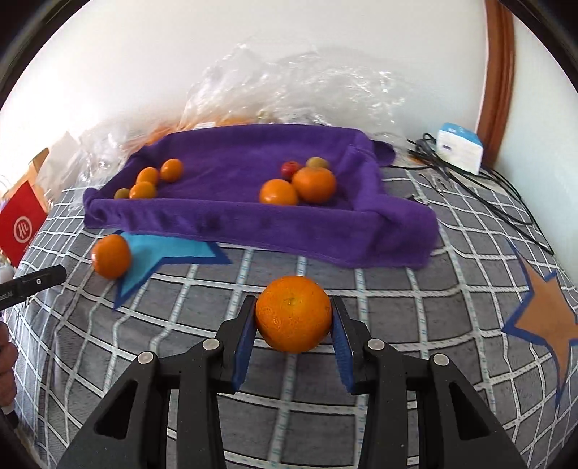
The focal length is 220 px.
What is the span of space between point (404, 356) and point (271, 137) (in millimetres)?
319

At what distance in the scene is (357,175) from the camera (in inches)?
8.23

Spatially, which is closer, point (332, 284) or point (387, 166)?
point (332, 284)

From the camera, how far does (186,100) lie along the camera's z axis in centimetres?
35.0

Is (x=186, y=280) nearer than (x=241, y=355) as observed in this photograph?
No

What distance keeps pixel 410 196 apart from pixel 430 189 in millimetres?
45

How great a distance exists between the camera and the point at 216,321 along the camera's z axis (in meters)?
0.134

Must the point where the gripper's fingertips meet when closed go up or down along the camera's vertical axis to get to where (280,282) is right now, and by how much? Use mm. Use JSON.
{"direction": "up", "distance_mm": 18}

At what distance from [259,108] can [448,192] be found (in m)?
0.353

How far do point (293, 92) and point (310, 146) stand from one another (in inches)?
5.79

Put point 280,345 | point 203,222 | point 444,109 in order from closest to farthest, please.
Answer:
1. point 280,345
2. point 203,222
3. point 444,109

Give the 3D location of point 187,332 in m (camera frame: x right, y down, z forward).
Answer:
(-0.070, 0.057, 0.127)

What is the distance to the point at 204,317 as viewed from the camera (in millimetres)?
136

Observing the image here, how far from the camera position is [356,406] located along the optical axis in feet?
0.310

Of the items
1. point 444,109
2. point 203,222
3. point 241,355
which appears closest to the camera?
point 241,355

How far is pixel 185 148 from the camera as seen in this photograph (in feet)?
1.037

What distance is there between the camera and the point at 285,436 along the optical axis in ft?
0.275

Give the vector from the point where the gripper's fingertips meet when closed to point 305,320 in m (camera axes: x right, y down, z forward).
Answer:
(0.005, -0.003, -0.033)

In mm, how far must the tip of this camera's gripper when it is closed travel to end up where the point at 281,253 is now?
54

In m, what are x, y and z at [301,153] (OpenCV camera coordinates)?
(0.012, -0.127, 0.290)

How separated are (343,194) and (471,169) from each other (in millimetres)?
276

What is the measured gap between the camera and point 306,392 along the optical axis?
10.2 centimetres

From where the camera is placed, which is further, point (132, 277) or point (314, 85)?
point (314, 85)

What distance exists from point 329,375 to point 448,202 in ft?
0.763

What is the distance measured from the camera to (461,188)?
24.6cm

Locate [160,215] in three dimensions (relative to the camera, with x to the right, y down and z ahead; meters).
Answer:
(-0.121, -0.028, 0.176)

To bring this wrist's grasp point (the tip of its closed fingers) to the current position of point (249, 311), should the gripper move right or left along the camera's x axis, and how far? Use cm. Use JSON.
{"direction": "left", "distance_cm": 2.2}
